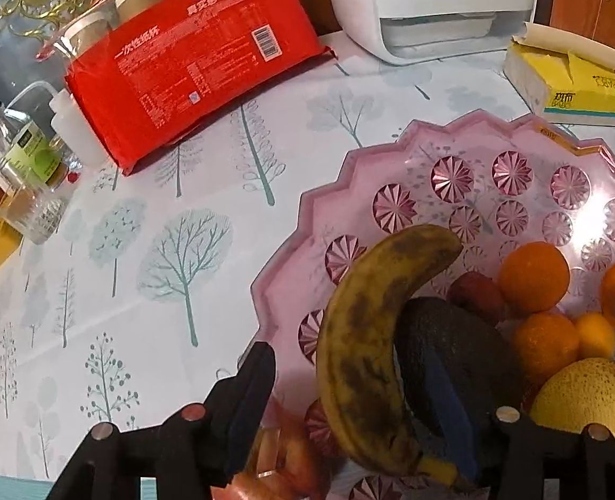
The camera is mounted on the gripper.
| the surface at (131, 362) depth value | 0.224 metres |
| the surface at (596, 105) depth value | 0.209 metres |
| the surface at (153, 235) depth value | 0.287 metres |
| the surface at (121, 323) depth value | 0.246 metres |
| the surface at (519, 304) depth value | 0.147 metres |
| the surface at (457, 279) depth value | 0.167 metres |
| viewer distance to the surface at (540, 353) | 0.126 metres |
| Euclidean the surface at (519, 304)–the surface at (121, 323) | 0.294 metres |
